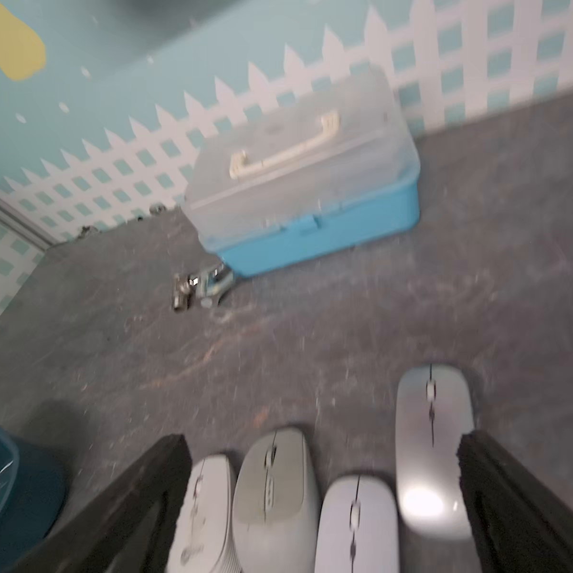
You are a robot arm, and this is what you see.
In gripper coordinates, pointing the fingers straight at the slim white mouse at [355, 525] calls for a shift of 2.2 cm right and 16.0 cm down.
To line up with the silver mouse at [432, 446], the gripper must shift right.
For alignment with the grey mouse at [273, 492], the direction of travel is left.
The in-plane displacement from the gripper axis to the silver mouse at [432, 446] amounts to 7.8 cm right and 11.9 cm down.
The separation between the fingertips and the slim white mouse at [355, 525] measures 17.5 cm.
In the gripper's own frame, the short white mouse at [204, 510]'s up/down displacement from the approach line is 18.9 cm down.
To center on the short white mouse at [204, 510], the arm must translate left.
